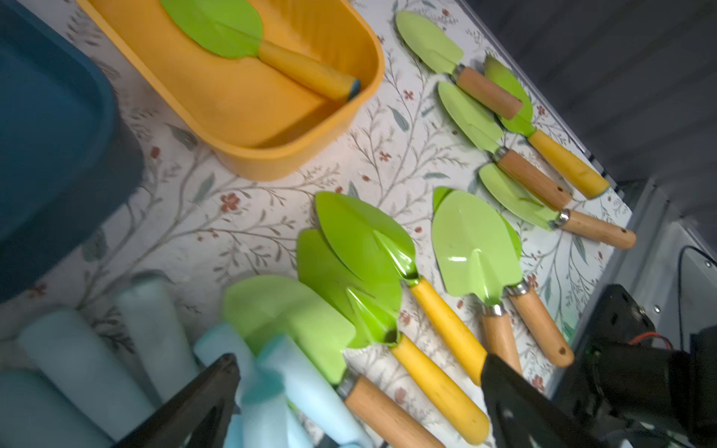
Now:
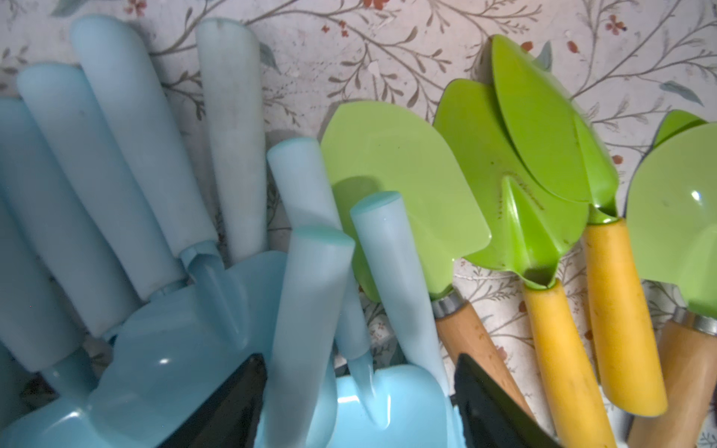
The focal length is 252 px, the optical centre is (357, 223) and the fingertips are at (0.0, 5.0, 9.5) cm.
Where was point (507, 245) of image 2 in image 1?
[365, 328]
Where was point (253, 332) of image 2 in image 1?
out of view
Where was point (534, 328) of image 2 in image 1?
[406, 368]
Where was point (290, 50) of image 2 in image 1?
[177, 264]
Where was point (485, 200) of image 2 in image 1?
[341, 306]
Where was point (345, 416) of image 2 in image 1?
out of view
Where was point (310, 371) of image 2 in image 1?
out of view
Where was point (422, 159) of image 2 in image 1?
[294, 300]
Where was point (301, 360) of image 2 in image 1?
out of view
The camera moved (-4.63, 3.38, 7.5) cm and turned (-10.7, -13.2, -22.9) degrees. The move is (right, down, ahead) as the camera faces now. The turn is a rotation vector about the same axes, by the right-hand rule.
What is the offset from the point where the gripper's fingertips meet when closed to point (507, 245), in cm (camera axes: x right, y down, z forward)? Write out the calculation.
Match in image 1: (365, 328)
Lens distortion: small
Without the rotation = (365, 328) rotated by (10.7, 13.2, 22.9) degrees = (390, 285)
Parallax in x = 390 − 507 = -117 px
Pixels from centre = 390 − 357 = 33 px
Depth = (focal length × move right − pixels from centre × move ahead) ÷ parallax = (252 × (-4.63) − 33 × 7.5) ÷ (-117) = (-1166.76 − 247.5) ÷ (-117) = -1414.26 ÷ (-117) = 12.1 cm
Right of the camera = (x − centre x) × depth ÷ focal length = (507 − 357) × 12.1 ÷ 252 = 7.2 cm
Down from the camera = (y − centre y) × depth ÷ focal length = (245 − 223) × 12.1 ÷ 252 = 1.1 cm
Offset = (right, down, depth) − fingertips = (7.2, 1.1, 12.1) − (0.0, 5.0, 9.5) = (7.2, -3.9, 2.6) cm
Would closing now pinch that exact spot? no
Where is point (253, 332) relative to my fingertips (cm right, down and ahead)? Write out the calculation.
Match in image 1: out of view, so can't triangulate
Depth ≈ 10.1 cm
Right of the camera ≈ -4.2 cm
Down from the camera ≈ 4.1 cm
Offset = (right, down, depth) − fingertips = (-4.2, 4.1, 10.1) − (0.0, 5.0, 9.5) = (-4.2, -0.9, 0.6) cm
Would closing now pinch that exact spot? maybe
